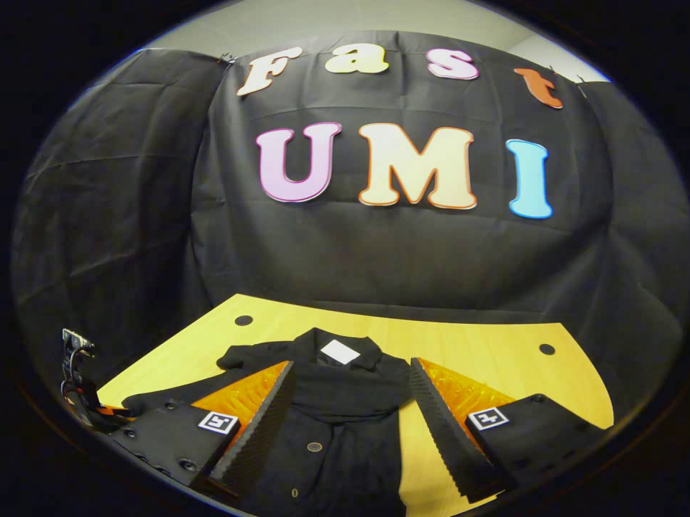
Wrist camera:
i need the depth for pixel (477, 345)
[A] 143.5 cm
[B] 80.2 cm
[C] 44.8 cm
Answer: [C] 44.8 cm
i need the depth for pixel (527, 173)
[A] 29.7 cm
[B] 52.4 cm
Answer: [B] 52.4 cm
i need the depth for pixel (299, 351)
[A] 88.0 cm
[B] 43.9 cm
Answer: [B] 43.9 cm
i need the depth for pixel (321, 440)
[A] 86.1 cm
[B] 55.5 cm
[C] 23.1 cm
[D] 35.8 cm
Answer: [C] 23.1 cm
